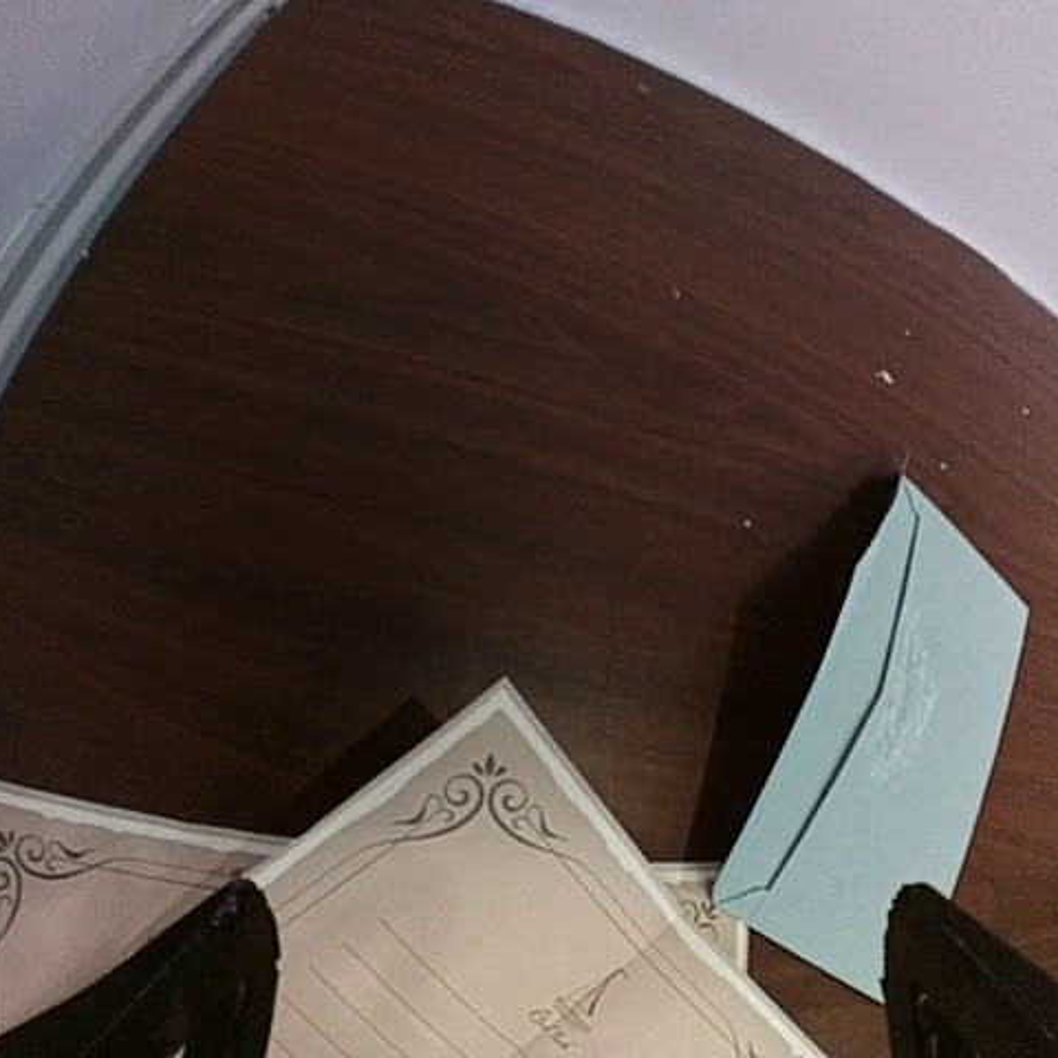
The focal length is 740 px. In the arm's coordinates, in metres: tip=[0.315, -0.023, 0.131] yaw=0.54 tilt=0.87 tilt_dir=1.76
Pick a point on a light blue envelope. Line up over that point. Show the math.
Light blue envelope: pixel (873, 792)
Going straight down, the gripper lands at: (439, 885)
Offset right in the picture ≈ 0.176 m
Offset up in the picture ≈ 0.026 m
Picture right, in the arm's axes = (cos(yaw), sin(yaw)) = (cos(0.54), sin(0.54)) = (0.858, 0.514)
Picture up, in the arm's axes = (-sin(yaw), cos(yaw)) = (-0.514, 0.858)
Move = offset right × picture right + offset up × picture up = 0.176 × (0.858, 0.514) + 0.026 × (-0.514, 0.858) = (0.138, 0.113) m
Goal = tip + move = (0.315, -0.023) + (0.138, 0.113) = (0.453, 0.090) m
Length of the move = √(0.138² + 0.113²) = 0.178 m
Lined up already (within 0.02 m)? 0.178 ≥ 0.02, so no
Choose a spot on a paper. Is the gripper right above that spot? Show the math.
Paper: pixel (60, 882)
Going straight down, the gripper lands at: (439, 885)
Offset right in the picture ≈ -0.106 m
Offset up in the picture ≈ -0.013 m
Picture right, in the arm's axes = (cos(yaw), sin(yaw)) = (cos(0.54), sin(0.54)) = (0.858, 0.514)
Picture up, in the arm's axes = (-sin(yaw), cos(yaw)) = (-0.514, 0.858)
Move = offset right × picture right + offset up × picture up = -0.106 × (0.858, 0.514) + (-0.013) × (-0.514, 0.858) = (-0.084, -0.066) m
Goal = tip + move = (0.315, -0.023) + (-0.084, -0.066) = (0.231, -0.089) m
Length of the move = √((-0.084)² + (-0.066)²) = 0.107 m
Lined up (within 0.02 m)? 0.107 ≥ 0.02, so no
